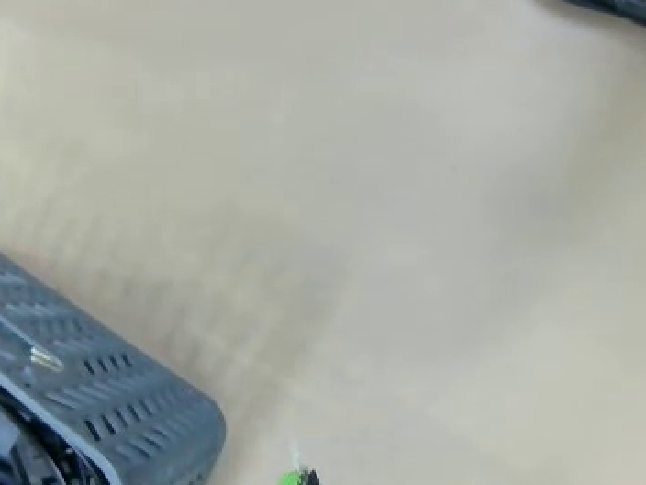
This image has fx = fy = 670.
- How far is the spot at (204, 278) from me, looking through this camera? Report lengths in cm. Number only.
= 33.8
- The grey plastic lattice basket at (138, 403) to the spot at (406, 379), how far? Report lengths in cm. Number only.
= 12.7
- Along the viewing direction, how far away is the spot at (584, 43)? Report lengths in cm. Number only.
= 30.0
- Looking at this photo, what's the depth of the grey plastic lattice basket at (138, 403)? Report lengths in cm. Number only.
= 27.8
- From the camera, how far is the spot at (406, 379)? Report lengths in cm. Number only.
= 31.4
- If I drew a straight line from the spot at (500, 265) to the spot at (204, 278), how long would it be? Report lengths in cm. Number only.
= 14.8
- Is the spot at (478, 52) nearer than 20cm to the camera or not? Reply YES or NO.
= NO
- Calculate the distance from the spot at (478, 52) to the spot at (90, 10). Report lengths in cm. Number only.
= 22.1
